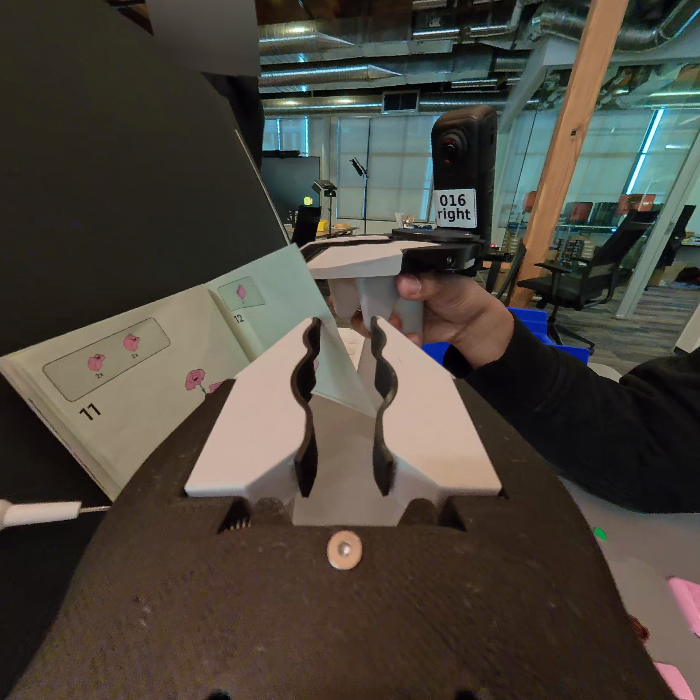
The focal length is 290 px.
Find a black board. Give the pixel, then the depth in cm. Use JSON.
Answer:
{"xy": [113, 189], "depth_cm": 16.9}

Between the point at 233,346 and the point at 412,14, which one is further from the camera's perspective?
the point at 412,14

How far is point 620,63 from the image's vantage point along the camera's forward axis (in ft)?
9.574

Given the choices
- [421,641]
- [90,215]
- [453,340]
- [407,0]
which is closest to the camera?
[421,641]

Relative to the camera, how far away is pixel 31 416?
0.110 m

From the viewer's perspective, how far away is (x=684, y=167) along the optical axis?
9.004 feet

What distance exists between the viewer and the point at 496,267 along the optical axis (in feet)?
10.302

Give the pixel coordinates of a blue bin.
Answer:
(530, 318)

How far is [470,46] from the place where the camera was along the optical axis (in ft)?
12.772

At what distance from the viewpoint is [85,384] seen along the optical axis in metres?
0.126

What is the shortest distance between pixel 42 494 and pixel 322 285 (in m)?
3.852

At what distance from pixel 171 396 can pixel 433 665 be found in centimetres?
16.6

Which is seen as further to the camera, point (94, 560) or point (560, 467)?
point (560, 467)

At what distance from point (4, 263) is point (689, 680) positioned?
0.470m

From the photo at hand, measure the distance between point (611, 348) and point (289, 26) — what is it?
17.163 ft

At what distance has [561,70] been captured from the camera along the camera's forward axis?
3695 millimetres

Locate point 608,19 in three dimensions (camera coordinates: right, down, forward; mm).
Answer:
(1678, -2147, 1908)

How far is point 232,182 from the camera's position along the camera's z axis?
0.308 m

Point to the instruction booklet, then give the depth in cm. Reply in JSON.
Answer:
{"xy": [125, 397], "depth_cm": 14.0}

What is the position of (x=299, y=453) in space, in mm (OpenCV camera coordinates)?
(-12, 25, 71)
